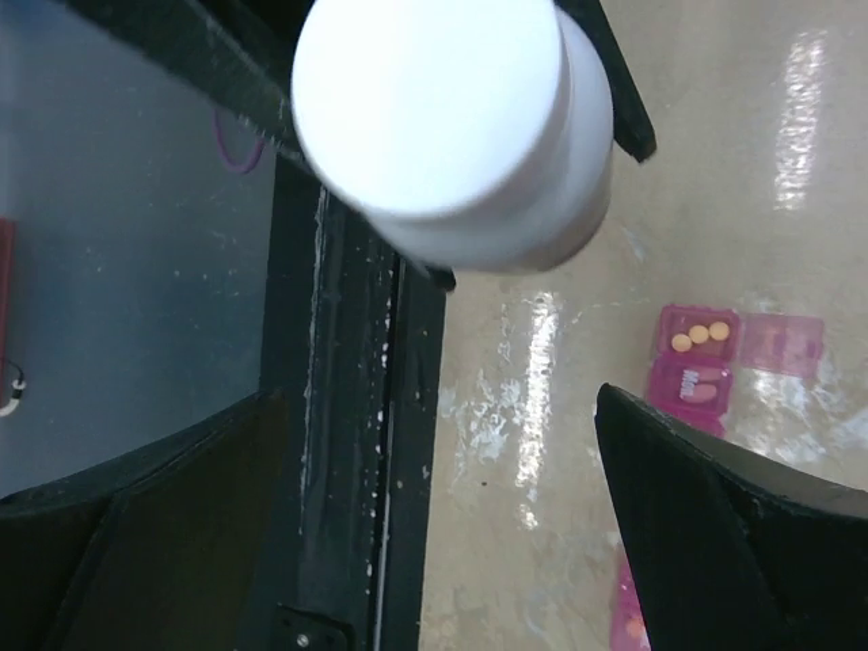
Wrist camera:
Is the white pill bottle positioned less than 6.5 centimeters from the arm's fingertips?
A. No
B. Yes
Answer:
A.
Distance of the white cap from the lens?
A. 3.6 centimeters
B. 14.5 centimeters
C. 7.2 centimeters
Answer:
C.
